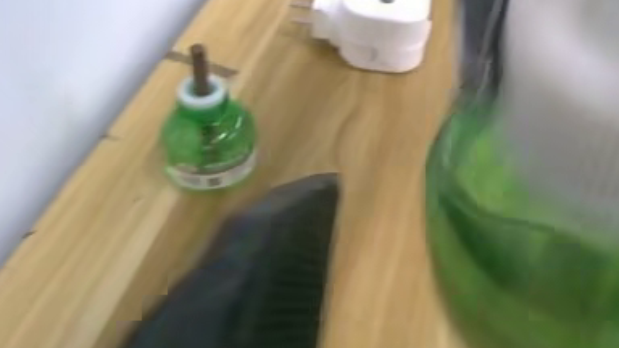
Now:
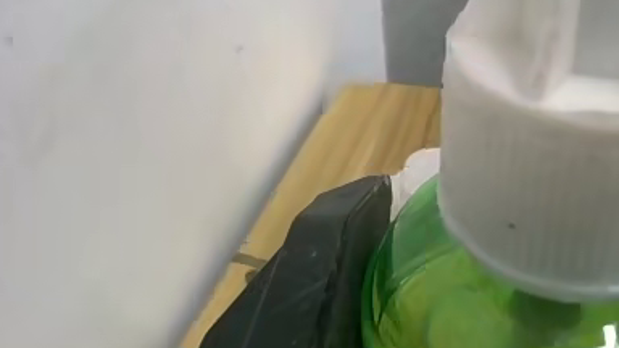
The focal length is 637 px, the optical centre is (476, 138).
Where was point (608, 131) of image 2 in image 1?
moved
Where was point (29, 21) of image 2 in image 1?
out of view
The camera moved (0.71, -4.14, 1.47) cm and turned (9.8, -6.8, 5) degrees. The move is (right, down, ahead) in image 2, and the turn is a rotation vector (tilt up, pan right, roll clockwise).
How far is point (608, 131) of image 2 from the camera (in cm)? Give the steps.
Same point in image 1: it moved, so can't triangulate
Depth by eye: about 5.2 cm
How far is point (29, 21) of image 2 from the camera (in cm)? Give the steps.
Same point in image 1: out of view, so can't triangulate
Depth by eye: about 24.6 cm
